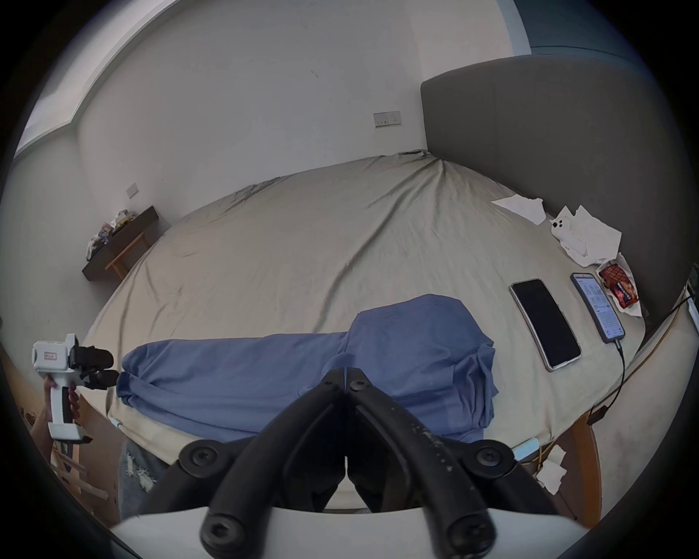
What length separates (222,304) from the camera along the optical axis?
37.8 cm

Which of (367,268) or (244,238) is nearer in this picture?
(367,268)

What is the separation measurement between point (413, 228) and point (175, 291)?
66.5cm

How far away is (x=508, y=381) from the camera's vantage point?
7.11 inches

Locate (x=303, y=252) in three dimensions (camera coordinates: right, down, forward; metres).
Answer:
(-0.105, -0.063, 0.461)

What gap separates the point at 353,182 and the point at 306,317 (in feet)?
2.268

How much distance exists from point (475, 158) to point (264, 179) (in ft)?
4.227

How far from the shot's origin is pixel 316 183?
91.9 centimetres

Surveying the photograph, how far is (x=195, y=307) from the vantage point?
0.386 meters

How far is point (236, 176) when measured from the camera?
121.3cm

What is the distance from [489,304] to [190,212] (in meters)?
1.912

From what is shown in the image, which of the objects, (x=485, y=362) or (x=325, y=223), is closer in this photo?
(x=485, y=362)

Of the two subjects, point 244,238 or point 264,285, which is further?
point 244,238

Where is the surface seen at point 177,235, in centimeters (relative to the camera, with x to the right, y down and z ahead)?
(-101.5, -26.4, 92.5)

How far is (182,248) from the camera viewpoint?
0.716m

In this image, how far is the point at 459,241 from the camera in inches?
15.22

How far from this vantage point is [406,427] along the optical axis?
0.174 ft

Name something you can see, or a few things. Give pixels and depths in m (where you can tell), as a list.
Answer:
- beige sheet (301,246): 0.479 m
- snack packet (617,288)
- blue short-sleeved shirt (264,375): 0.239 m
- grey headboard (529,133)
